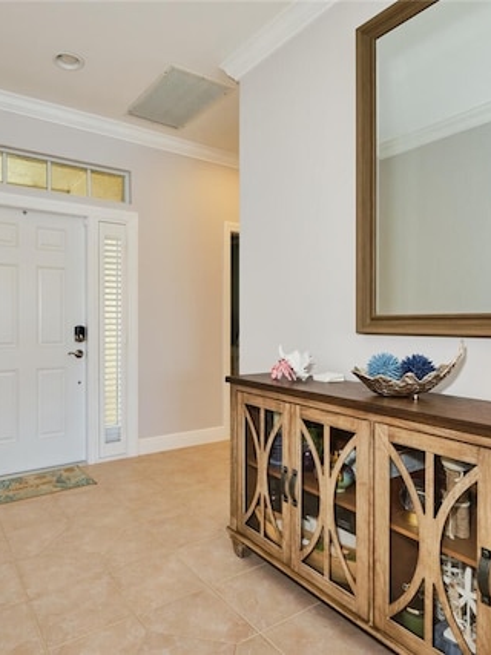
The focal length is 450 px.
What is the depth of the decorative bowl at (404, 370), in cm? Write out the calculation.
Edges: (351, 373), (465, 358)
Physical size ≈ 39.9 cm
Apparent size = sqrt((465 - 351)^2 + (373 - 358)^2) = 115 px
Distance = focal length * physical size / apparent size = 450 * 39.9 / 115 = 156.1 cm
